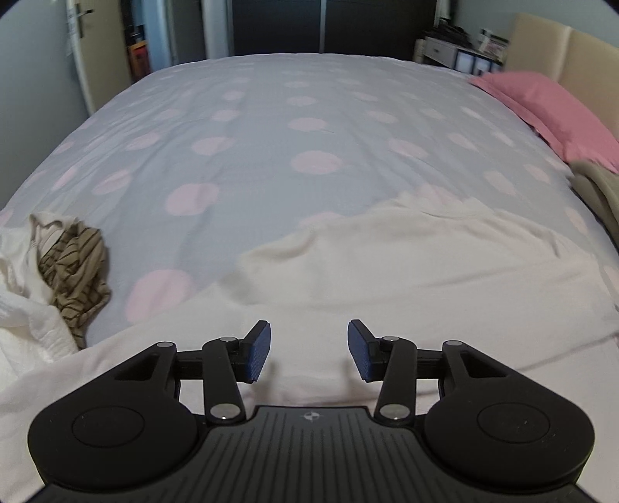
Tell me the distance between the camera and the surface at x=327, y=180.
Answer: 377 millimeters
In terms of distance from the camera, does the surface at x=193, y=195 exceed the surface at x=131, y=65? Yes or no?
Answer: no
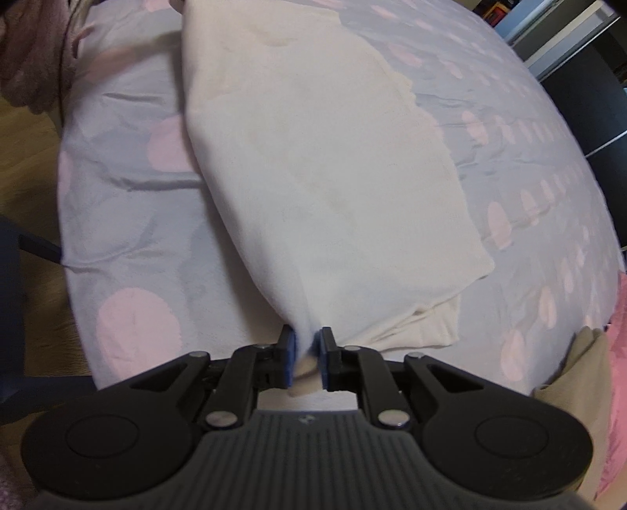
Tell me the distance between the camera and the surface at x=248, y=193.
Answer: 182 millimeters
In terms of distance from the camera, does the surface at x=477, y=281 exceed the surface at x=513, y=110? Yes or no?
Answer: no
